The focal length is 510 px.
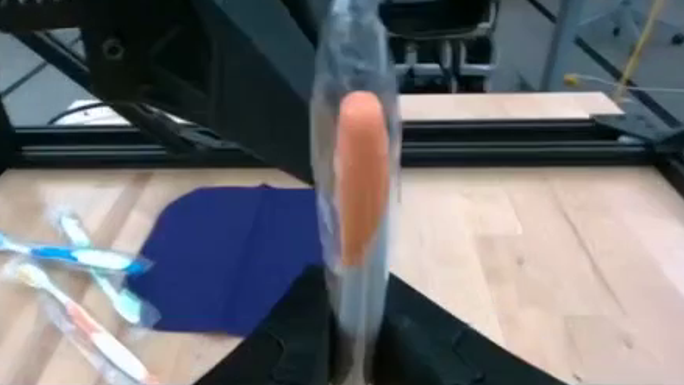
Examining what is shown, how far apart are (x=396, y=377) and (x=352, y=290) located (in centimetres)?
1.5

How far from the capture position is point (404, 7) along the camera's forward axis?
17.0 cm

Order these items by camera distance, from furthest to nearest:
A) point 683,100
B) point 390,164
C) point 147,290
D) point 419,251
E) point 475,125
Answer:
point 683,100 → point 475,125 → point 419,251 → point 147,290 → point 390,164

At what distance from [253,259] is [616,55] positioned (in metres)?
3.279

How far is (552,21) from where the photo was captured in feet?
11.316

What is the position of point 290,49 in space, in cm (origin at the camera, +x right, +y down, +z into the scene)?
(-0.9, -2.5, 8.6)

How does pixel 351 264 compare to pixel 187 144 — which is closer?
pixel 351 264

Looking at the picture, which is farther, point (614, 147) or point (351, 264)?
point (614, 147)

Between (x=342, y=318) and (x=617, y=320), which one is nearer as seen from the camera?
(x=342, y=318)

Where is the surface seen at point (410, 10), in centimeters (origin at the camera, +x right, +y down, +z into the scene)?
(2.2, -6.0, 17.1)

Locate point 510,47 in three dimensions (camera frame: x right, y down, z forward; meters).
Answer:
(0.987, -0.859, 3.117)

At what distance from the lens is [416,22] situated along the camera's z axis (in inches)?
6.66

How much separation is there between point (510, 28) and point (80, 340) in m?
3.507

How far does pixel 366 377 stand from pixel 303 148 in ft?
0.135

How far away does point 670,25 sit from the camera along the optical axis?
3420 mm

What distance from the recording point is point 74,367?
0.341 meters

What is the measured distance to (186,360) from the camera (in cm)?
34.8

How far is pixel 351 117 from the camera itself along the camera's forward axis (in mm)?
72

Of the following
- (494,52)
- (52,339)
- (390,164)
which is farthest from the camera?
(494,52)

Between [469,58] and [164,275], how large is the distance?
6.568 feet

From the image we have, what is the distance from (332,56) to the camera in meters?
0.078

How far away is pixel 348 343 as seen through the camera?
84mm

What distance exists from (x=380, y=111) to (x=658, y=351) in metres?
0.378
